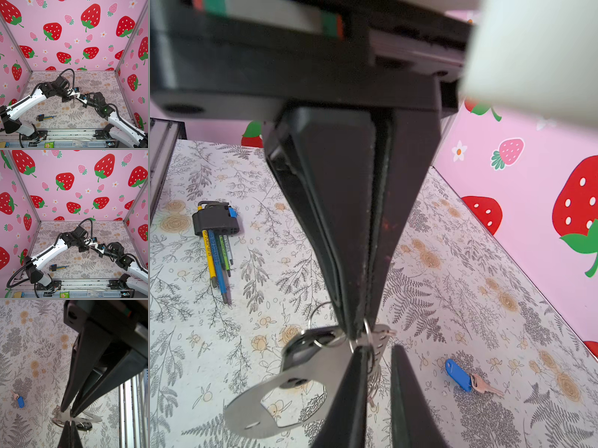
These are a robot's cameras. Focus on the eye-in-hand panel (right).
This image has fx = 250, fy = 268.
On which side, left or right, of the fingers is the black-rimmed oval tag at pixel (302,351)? left
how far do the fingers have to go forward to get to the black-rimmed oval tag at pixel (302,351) 0.7 centimeters
